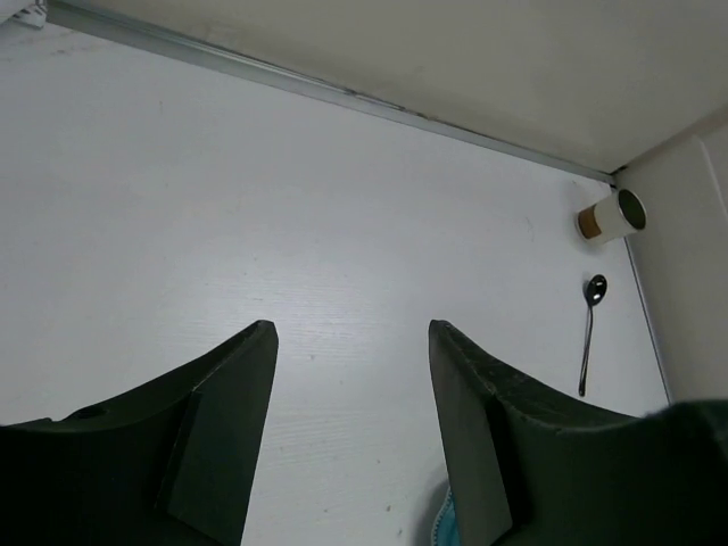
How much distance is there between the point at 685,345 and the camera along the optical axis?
78.5cm

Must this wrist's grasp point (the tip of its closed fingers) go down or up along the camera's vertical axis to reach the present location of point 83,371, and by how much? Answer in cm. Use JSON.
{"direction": "down", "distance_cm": 6.0}

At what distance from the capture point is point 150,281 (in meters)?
0.409

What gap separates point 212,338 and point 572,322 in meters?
0.537

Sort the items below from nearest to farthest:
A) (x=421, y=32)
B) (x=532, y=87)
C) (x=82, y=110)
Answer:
(x=82, y=110) → (x=421, y=32) → (x=532, y=87)

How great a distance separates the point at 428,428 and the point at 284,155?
0.356m

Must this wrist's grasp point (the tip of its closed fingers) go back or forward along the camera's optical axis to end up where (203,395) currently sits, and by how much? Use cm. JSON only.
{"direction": "back", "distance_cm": 6.4}

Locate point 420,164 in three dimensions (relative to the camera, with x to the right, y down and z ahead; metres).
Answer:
(0.075, -0.163, 0.629)

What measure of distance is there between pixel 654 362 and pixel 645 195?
0.332 meters

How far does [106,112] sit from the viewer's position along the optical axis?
1.429 feet

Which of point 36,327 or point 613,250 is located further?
point 613,250

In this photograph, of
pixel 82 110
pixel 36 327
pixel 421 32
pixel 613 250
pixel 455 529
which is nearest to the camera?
pixel 36 327

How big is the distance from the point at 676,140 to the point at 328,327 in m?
0.772

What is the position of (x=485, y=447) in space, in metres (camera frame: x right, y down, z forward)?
(0.021, 0.030, 0.079)

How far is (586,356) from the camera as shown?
67.7 cm

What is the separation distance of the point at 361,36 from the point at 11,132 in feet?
1.222

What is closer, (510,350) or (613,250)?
(510,350)

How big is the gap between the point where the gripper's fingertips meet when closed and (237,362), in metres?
0.050

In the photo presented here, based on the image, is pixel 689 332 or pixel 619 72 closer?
pixel 619 72

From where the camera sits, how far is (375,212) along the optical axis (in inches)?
22.07

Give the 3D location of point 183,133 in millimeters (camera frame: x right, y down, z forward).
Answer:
(-194, -154, 468)

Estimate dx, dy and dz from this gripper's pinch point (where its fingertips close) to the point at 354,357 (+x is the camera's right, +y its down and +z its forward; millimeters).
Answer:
(-8, 68, 333)

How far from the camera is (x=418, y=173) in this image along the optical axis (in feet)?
2.038

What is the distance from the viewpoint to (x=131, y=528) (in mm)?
65

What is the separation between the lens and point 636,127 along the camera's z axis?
2.546 ft

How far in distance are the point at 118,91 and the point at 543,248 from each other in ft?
1.997

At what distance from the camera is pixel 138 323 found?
0.394m
